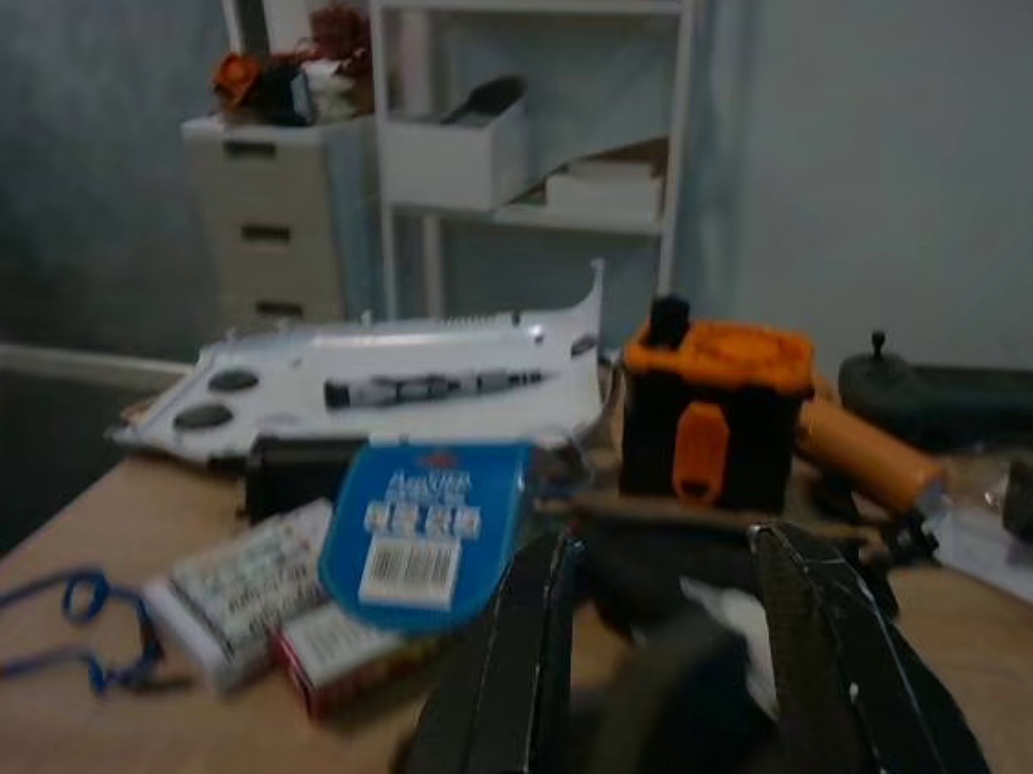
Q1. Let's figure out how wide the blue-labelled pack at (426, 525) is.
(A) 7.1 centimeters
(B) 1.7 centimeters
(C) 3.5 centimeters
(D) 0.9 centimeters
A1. A

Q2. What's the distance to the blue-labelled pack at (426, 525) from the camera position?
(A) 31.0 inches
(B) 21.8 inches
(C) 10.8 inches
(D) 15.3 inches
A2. C

